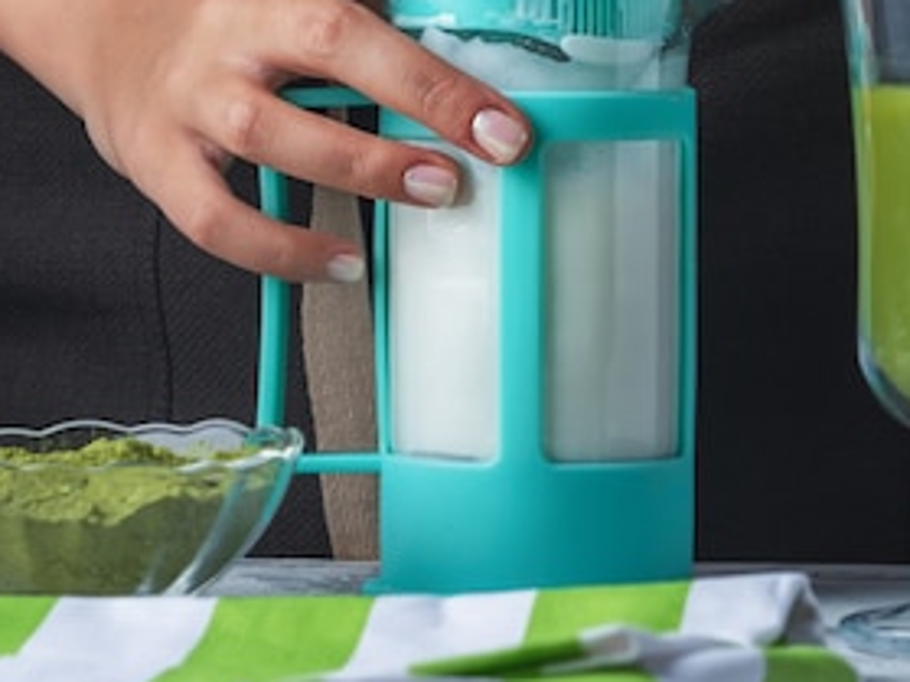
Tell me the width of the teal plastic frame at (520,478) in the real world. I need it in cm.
~11.1 cm.
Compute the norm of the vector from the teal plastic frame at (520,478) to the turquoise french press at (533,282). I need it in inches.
~2.0 in.
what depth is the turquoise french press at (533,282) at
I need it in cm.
~122.1 cm.
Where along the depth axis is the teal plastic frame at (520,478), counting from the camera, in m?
~1.221 m.
